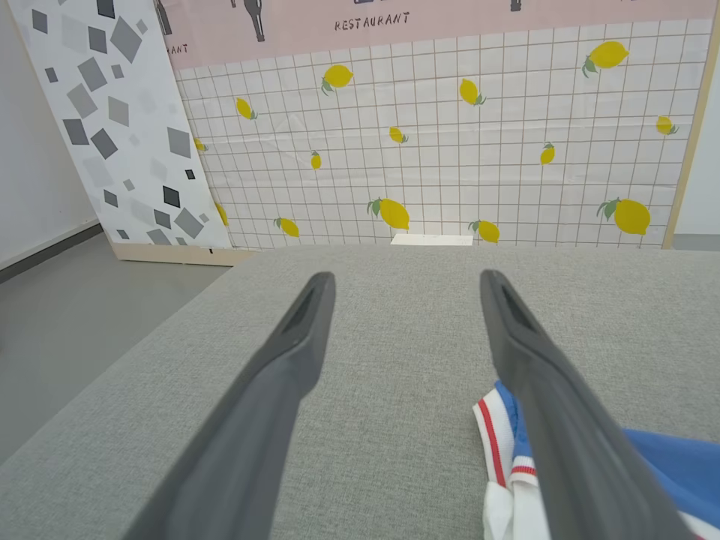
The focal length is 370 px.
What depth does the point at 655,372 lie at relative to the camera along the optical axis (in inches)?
9.59

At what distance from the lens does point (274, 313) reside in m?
0.40

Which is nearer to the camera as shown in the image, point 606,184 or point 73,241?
point 606,184

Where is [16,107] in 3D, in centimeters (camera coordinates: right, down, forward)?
(-140.9, -66.7, 152.2)

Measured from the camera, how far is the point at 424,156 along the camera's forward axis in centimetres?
91.5

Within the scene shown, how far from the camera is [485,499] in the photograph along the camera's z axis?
0.19 metres

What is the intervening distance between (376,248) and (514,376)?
425 mm

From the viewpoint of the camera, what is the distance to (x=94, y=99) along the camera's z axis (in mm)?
1152

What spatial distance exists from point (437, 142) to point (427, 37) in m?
0.23

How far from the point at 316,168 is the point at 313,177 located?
1.13 inches

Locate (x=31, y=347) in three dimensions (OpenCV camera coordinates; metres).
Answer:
(-0.965, 0.229, 1.126)

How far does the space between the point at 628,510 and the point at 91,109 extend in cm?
152.9

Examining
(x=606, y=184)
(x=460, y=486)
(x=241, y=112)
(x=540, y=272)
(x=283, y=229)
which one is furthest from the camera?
(x=283, y=229)

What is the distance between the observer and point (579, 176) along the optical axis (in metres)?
0.82

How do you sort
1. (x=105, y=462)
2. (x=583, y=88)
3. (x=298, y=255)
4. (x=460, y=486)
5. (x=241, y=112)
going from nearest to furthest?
1. (x=460, y=486)
2. (x=105, y=462)
3. (x=298, y=255)
4. (x=583, y=88)
5. (x=241, y=112)

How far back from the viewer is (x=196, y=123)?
1.08m

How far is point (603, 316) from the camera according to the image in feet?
0.99

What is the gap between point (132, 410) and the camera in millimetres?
310

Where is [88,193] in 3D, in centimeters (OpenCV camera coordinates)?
(-99.2, -28.3, 138.5)

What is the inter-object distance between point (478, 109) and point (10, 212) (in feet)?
6.11

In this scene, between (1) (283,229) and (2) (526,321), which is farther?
(1) (283,229)

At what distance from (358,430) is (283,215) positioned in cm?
97.4

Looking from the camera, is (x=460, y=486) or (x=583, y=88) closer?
(x=460, y=486)
